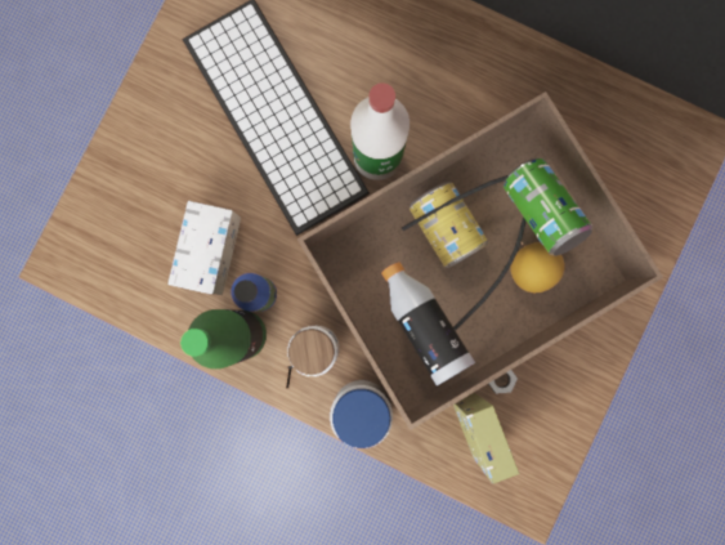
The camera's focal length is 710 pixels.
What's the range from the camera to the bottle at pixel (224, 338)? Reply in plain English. The bottle at pixel (224, 338) is at a depth of 0.854 m.
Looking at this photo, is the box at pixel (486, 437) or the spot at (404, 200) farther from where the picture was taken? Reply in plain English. Between the spot at (404, 200) and the box at pixel (486, 437), the one that lies farther from the camera is the spot at (404, 200).
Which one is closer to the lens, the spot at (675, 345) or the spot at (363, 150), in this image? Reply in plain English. Of the spot at (363, 150) and the spot at (675, 345), the one nearer the lens is the spot at (363, 150).
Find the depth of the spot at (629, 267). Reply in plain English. In camera coordinates, the spot at (629, 267) has a depth of 1.040 m.
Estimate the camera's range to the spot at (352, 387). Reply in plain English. In this image, the depth of the spot at (352, 387) is roughly 0.994 m.
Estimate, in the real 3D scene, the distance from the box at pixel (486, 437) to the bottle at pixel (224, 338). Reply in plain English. Going straight from the box at pixel (486, 437) to the bottle at pixel (224, 338) covers 0.352 m.
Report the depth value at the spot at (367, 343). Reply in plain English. The distance from the camera to the spot at (367, 343) is 1.077 m.
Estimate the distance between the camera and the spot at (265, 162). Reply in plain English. The spot at (265, 162) sits 1.081 m from the camera.
